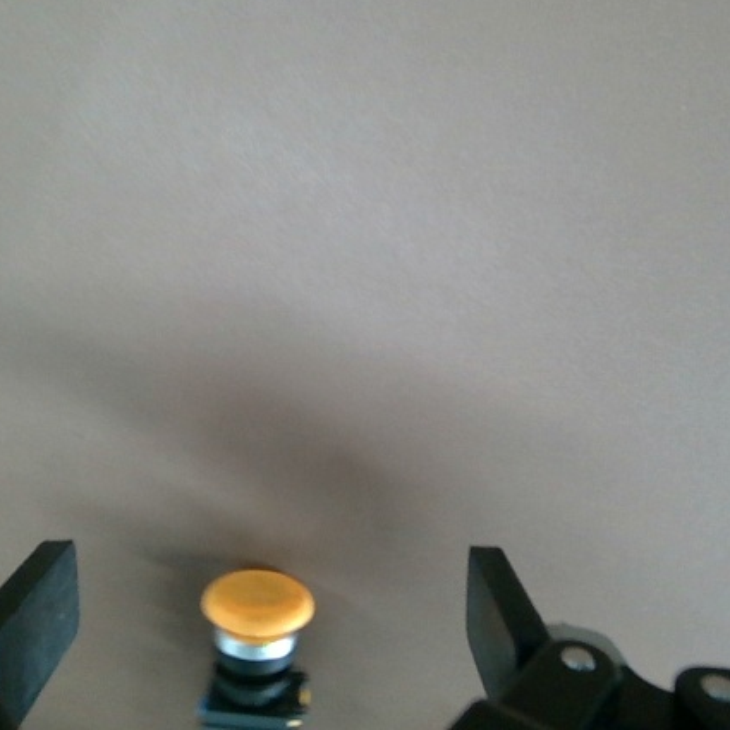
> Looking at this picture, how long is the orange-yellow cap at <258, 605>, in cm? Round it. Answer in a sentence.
The longest measurement of the orange-yellow cap at <258, 605> is around 4 centimetres.
